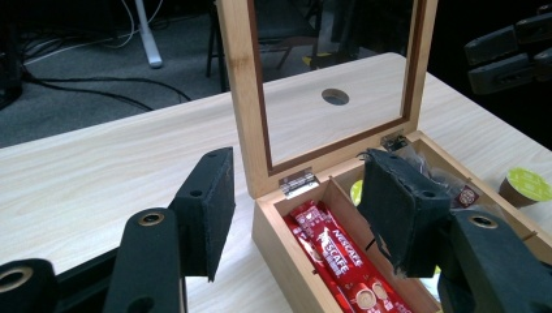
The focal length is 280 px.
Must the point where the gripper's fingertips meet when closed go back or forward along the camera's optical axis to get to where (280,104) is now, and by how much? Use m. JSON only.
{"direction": "forward", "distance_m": 0.130}

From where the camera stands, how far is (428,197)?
72mm

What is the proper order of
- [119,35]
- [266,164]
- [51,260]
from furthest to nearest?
[119,35] → [51,260] → [266,164]

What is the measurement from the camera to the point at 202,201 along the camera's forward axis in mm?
73

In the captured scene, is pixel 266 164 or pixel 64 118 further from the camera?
pixel 64 118

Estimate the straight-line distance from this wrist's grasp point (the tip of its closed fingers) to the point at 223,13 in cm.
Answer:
13.1

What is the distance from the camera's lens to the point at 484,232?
0.063 metres

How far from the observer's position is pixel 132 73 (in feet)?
5.036

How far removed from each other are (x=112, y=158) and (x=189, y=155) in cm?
9.6

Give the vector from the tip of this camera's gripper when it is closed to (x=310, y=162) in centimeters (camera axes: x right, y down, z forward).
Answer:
(2.4, -0.2, 16.4)

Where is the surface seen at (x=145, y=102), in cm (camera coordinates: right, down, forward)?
(-64.4, -26.7, 138.5)

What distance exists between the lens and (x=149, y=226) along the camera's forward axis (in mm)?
66

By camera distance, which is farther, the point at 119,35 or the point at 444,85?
the point at 119,35

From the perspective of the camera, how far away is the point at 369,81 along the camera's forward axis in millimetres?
291

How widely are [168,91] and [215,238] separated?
152.7 cm

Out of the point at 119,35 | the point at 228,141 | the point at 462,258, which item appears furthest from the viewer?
the point at 119,35

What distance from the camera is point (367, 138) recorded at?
1.013 ft

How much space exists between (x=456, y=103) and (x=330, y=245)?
0.443m

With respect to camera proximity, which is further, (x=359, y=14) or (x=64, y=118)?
(x=64, y=118)

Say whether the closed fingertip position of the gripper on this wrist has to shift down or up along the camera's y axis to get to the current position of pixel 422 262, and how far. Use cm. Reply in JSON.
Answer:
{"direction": "down", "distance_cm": 2.1}

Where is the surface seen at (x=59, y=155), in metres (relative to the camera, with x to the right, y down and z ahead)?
(-0.276, -0.001, 0.356)

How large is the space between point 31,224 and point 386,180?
0.360 meters

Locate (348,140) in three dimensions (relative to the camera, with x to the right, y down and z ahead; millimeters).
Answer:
(76, -17, 299)

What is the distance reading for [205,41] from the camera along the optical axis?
1862 millimetres

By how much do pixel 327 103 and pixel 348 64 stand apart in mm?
42

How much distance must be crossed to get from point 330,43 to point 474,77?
5.11 inches

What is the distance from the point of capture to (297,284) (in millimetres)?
231
